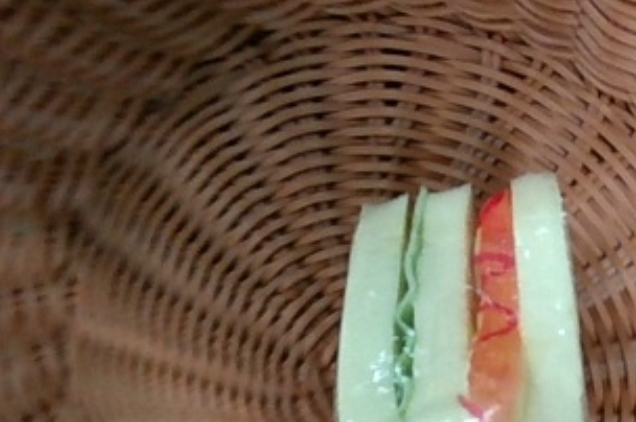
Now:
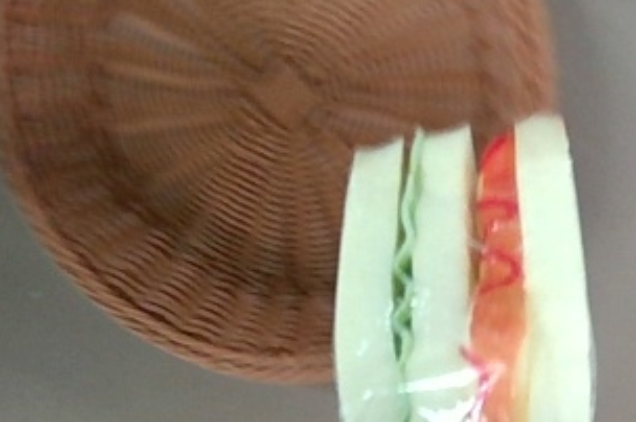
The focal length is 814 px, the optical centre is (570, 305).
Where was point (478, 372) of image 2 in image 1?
moved
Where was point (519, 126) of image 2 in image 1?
moved
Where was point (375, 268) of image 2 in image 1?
moved
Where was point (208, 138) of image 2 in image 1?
[223, 401]
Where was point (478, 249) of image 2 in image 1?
moved
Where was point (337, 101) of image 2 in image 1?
out of view
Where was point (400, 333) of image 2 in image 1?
moved
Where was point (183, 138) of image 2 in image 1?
[179, 385]
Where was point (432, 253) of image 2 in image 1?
moved
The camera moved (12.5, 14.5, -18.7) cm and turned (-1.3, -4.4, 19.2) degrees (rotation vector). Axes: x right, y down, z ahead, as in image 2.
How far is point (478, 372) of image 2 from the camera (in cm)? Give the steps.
In image 1: it moved, so can't triangulate
Estimated depth: about 13.8 cm
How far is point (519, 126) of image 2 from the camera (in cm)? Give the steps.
In image 1: it moved, so can't triangulate
Estimated depth: about 16.0 cm
